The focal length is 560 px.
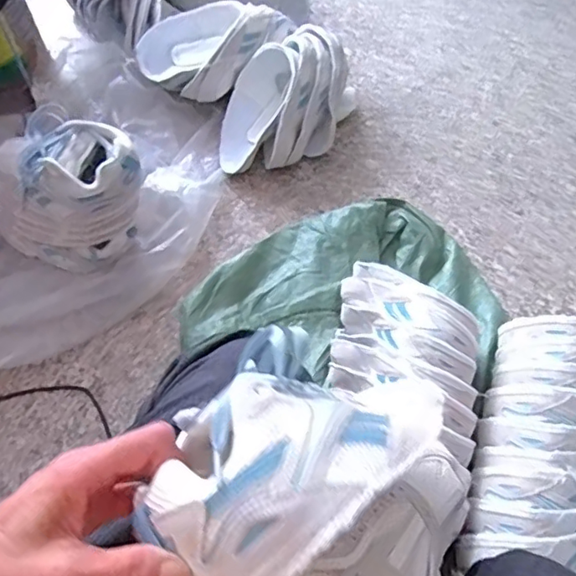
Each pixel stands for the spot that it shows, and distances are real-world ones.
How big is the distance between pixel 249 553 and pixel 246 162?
2.736 ft

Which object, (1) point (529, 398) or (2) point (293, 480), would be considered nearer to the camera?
(2) point (293, 480)

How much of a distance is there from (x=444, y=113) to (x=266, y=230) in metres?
0.458

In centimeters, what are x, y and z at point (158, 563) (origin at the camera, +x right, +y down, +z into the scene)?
(-6.3, 13.4, 27.2)

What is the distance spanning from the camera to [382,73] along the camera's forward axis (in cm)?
118.8

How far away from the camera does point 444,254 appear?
0.949 meters

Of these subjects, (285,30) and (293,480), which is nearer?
(293,480)

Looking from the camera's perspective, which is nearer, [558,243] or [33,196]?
[33,196]

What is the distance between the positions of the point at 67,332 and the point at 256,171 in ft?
1.441

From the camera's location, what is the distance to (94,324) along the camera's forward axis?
0.879 metres

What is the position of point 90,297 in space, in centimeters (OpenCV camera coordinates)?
(-31.6, 1.5, 89.2)

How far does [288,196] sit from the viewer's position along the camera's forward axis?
1.029 metres

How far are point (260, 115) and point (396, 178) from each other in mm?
280

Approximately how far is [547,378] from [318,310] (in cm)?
34.2

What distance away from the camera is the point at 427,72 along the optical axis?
1.194 meters

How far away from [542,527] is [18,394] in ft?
2.373

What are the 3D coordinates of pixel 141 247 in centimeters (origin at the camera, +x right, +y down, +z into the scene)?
(-24.2, -6.7, 92.5)

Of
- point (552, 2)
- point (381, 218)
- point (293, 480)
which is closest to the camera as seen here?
point (293, 480)

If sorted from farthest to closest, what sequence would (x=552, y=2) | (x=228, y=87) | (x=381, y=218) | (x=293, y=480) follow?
1. (x=552, y=2)
2. (x=228, y=87)
3. (x=381, y=218)
4. (x=293, y=480)

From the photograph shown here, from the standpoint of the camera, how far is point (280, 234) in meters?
0.963

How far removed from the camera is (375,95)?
1.158 meters

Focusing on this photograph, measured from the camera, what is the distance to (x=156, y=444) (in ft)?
0.989

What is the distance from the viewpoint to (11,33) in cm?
98.6
